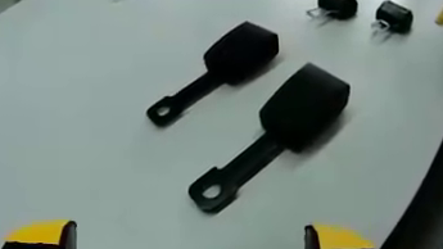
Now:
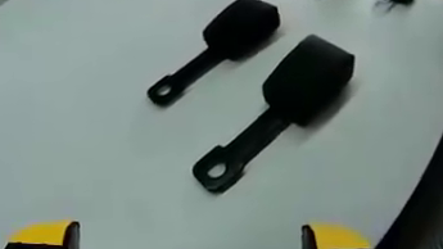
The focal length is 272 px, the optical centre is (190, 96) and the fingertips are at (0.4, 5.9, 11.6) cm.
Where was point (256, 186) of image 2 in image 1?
[250, 208]
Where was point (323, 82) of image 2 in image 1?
[318, 110]
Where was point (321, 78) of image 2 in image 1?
[316, 107]
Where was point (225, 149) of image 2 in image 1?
[221, 171]
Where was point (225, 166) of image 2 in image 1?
[220, 187]
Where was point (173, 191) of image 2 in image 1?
[169, 210]
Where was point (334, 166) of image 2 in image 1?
[326, 190]
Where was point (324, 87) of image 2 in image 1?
[319, 115]
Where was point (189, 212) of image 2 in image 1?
[183, 231]
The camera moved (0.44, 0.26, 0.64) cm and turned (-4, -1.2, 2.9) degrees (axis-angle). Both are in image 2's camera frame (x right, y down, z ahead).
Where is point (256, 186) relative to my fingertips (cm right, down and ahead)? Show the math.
Same point in image 1: (250, 208)
Lens distortion: too large to triangulate
Depth by eye: about 17.4 cm
Right of the camera: about 4.5 cm
Down from the camera: about 6.1 cm
Offset = (right, down, depth) - fingertips = (4.5, 6.1, 17.4) - (0.4, 5.9, 11.6) = (4.1, 0.2, 5.8) cm
Would the fingertips close on that exact spot? no
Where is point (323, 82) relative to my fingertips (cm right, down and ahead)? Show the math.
Same point in image 1: (318, 110)
Lens distortion: too large to triangulate
Depth by eye: about 18.2 cm
Right of the camera: about 9.7 cm
Down from the camera: about -1.0 cm
Offset = (right, down, depth) - fingertips = (9.7, -1.0, 18.2) - (0.4, 5.9, 11.6) = (9.3, -6.9, 6.6) cm
Would the fingertips close on that exact spot? no
